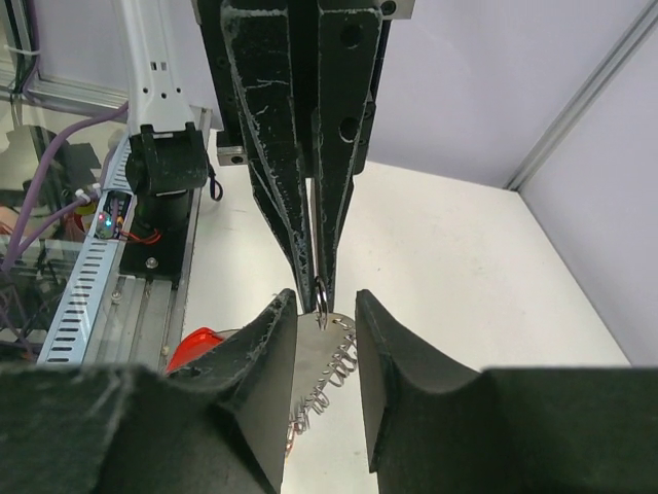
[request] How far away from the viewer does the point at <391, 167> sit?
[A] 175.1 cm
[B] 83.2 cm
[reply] B
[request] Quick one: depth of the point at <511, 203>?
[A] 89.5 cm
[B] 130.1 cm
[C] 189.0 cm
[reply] A
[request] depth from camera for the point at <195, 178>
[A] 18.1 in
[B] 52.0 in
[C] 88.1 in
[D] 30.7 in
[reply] A
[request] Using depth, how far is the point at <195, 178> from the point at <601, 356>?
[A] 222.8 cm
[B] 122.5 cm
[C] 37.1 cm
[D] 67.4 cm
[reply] D
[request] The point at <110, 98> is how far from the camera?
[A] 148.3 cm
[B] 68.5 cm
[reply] B
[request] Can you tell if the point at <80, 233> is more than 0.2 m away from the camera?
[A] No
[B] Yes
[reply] B
